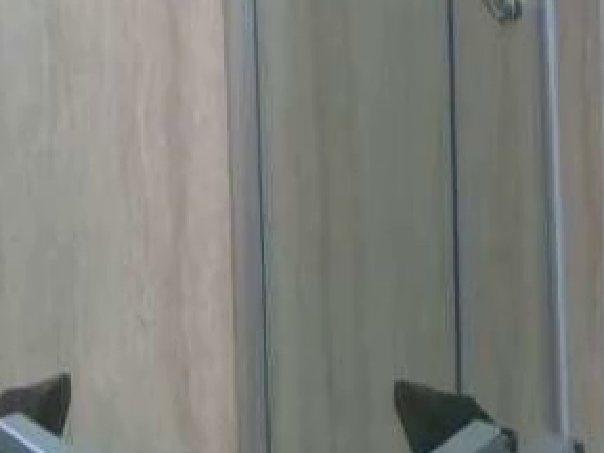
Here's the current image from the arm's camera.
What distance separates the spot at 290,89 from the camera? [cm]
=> Somewhere near 96.1 centimetres.
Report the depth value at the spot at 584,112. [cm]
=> The spot at 584,112 sits about 142.7 centimetres away.
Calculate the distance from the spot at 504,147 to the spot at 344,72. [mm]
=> Around 246 millimetres.
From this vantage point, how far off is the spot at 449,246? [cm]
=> Its depth is about 69.0 centimetres.
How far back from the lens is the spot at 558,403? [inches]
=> About 25.6 inches from the camera.
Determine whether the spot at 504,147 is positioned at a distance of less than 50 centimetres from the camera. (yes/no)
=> No.
